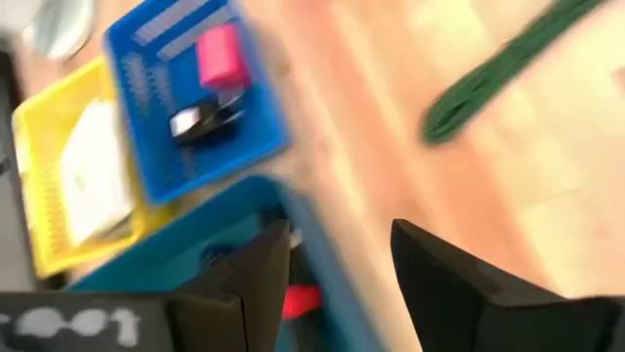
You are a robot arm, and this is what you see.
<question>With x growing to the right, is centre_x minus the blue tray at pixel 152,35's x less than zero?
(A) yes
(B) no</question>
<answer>B</answer>
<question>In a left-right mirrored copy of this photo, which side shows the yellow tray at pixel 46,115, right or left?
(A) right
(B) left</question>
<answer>A</answer>
